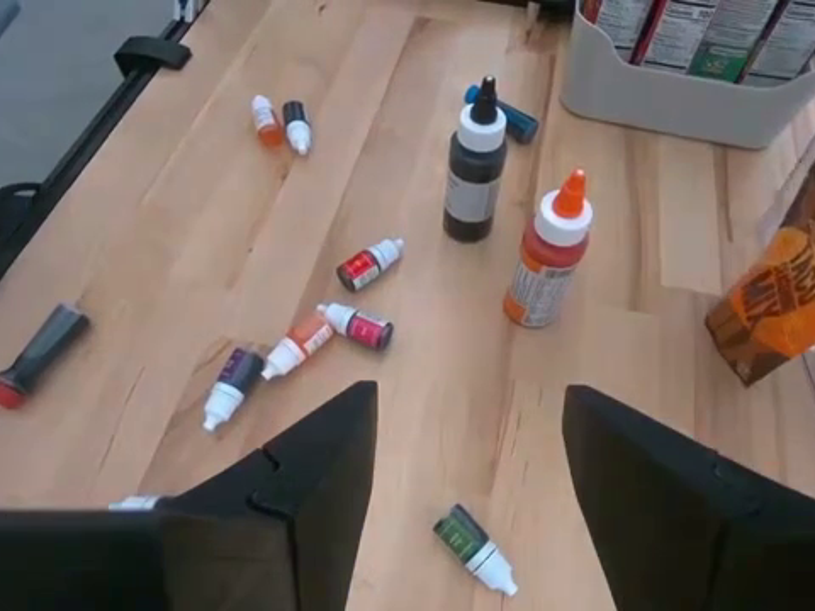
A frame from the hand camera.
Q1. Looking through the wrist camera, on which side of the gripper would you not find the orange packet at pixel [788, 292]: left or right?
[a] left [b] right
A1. [a]

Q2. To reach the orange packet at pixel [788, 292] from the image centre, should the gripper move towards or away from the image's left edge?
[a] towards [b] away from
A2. [b]

